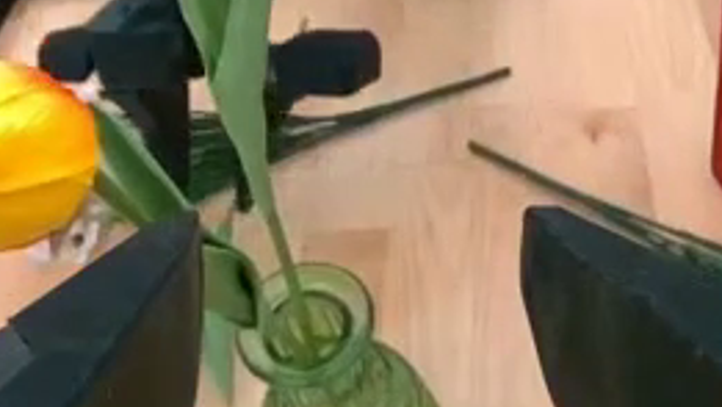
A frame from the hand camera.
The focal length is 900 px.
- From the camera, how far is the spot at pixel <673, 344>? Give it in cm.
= 7.6
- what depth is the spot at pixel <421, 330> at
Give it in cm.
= 46.6
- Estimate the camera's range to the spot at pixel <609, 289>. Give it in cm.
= 8.5
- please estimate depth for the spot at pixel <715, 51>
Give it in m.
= 0.549
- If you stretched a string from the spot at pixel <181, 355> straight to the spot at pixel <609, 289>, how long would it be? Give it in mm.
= 43
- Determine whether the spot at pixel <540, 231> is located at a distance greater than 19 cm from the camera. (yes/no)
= No
